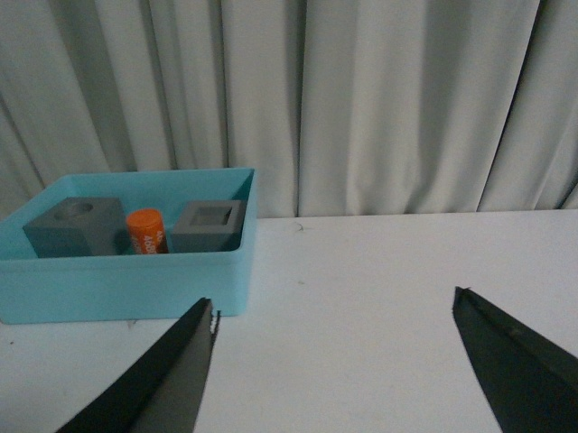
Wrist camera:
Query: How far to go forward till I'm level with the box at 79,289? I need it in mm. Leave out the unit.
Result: 237
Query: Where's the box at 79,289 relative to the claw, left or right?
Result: left
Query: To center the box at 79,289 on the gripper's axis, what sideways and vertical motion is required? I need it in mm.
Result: left 250, down 202
